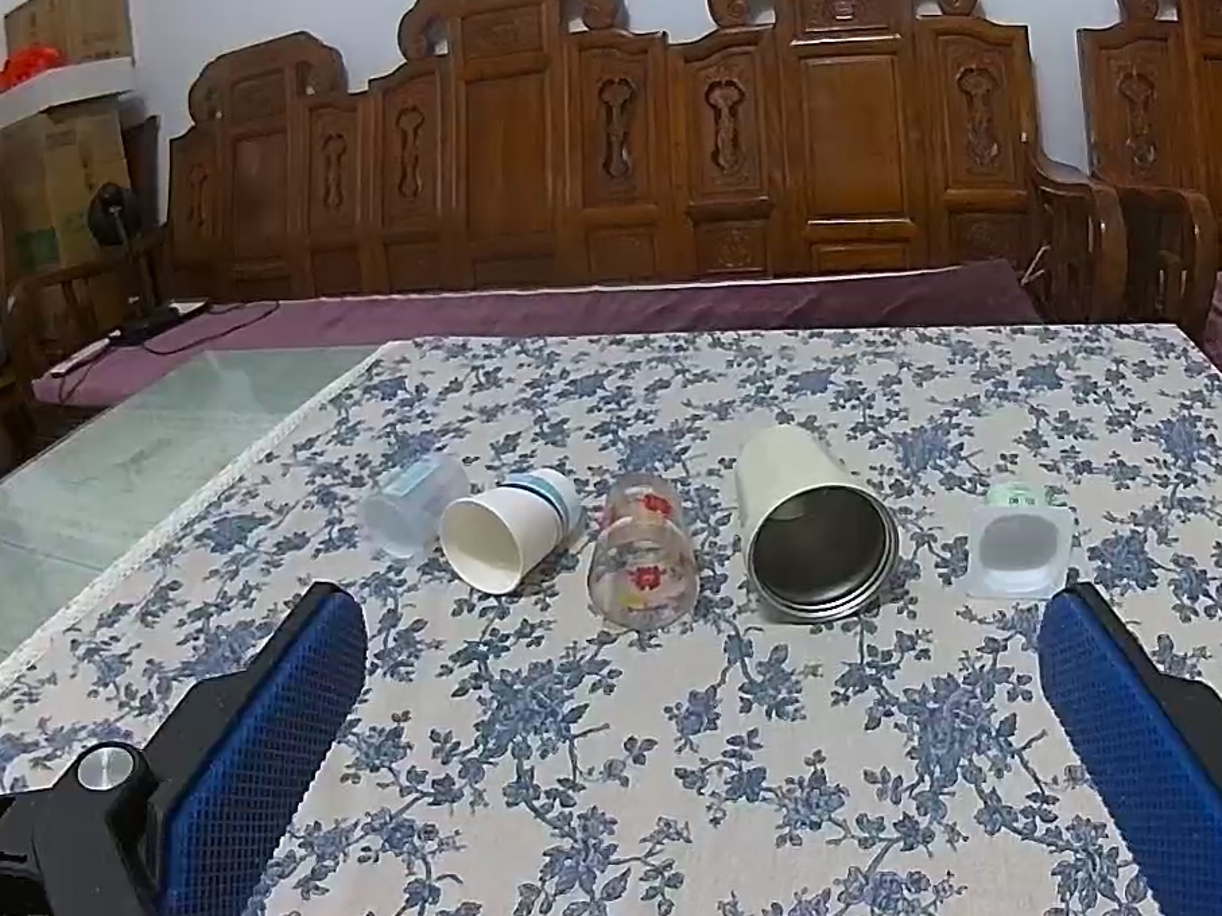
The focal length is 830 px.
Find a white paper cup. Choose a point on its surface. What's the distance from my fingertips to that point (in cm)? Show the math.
Where the fingertips would meet: at (708, 591), depth ≈ 12.9 cm
White paper cup: at (500, 534), depth ≈ 52.0 cm
Ahead = object depth − fingertip depth = 52.0 − 12.9 = 39.1 cm
Right of the fingertips ≈ -13.1 cm
Down from the fingertips ≈ 7.4 cm
Straight-line distance = √(ahead² + right² + down²) = √(39.1² + (-13.1)² + 7.4²) = 41.9 cm
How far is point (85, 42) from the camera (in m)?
1.70
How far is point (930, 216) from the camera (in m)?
1.50
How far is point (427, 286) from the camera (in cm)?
175.8
